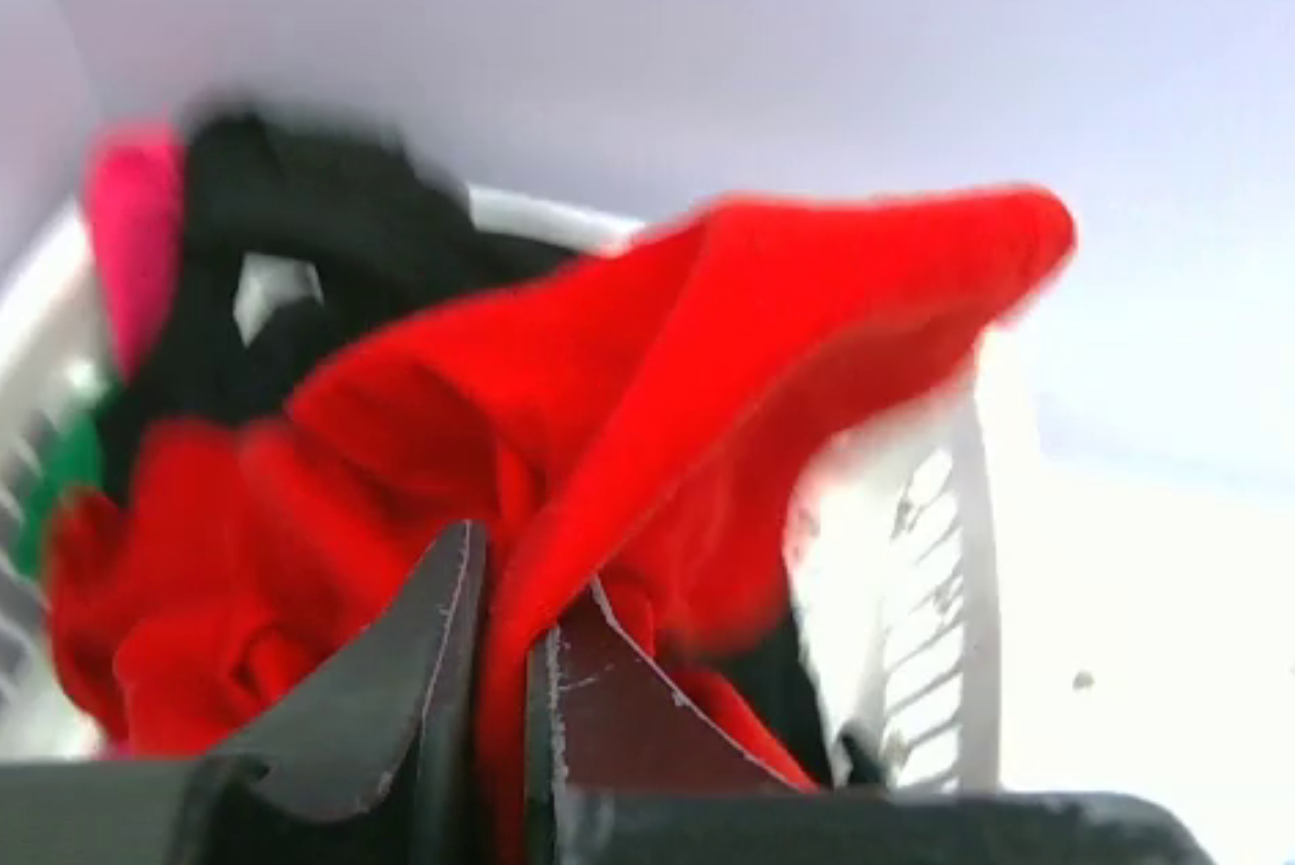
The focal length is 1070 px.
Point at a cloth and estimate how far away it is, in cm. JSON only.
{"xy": [127, 199], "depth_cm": 47.1}
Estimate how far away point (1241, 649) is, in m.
0.56
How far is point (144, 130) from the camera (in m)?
0.49
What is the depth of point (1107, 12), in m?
0.35
